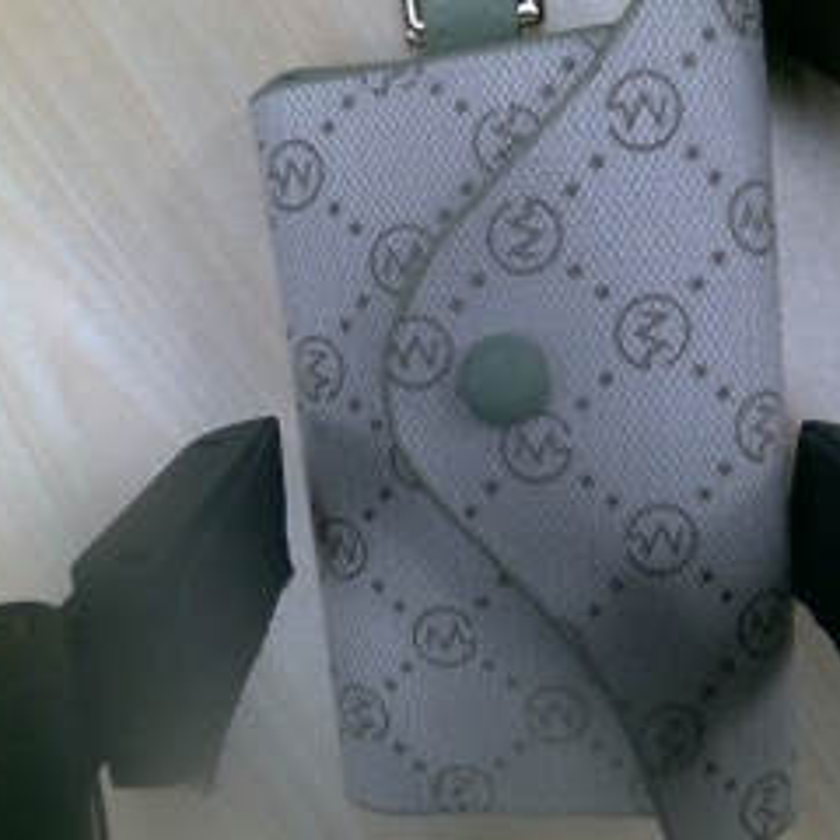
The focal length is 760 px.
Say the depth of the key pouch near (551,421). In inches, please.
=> 3.5 inches
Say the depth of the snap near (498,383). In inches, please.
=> 3.5 inches
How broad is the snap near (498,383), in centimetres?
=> 1.0 centimetres
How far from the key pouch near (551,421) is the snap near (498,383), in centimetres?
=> 0.8 centimetres
